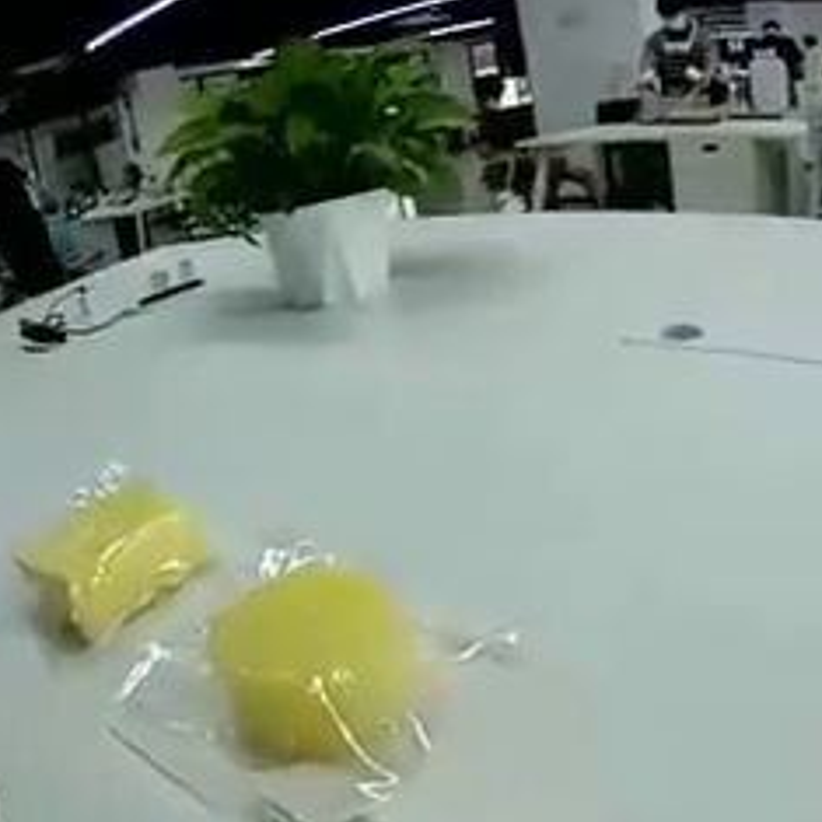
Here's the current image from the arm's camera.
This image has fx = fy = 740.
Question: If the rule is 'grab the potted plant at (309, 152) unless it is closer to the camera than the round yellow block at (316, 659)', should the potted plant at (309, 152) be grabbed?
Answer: yes

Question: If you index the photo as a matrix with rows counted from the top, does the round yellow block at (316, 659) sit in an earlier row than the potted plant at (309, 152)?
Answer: no

